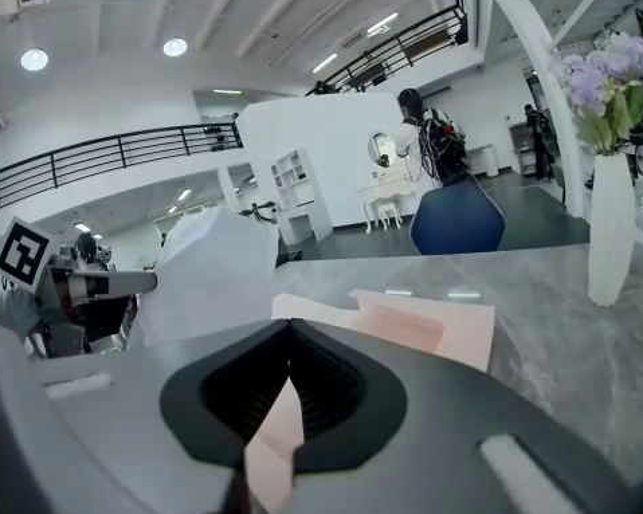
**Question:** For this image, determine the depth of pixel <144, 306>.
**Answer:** About 0.21 m.

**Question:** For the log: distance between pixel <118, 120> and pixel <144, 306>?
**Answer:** About 5.44 m.

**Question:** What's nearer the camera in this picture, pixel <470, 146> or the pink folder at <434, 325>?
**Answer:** The pink folder at <434, 325>.

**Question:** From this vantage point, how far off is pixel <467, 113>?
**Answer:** About 3.37 m.

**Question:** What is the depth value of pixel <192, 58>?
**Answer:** About 3.24 m.

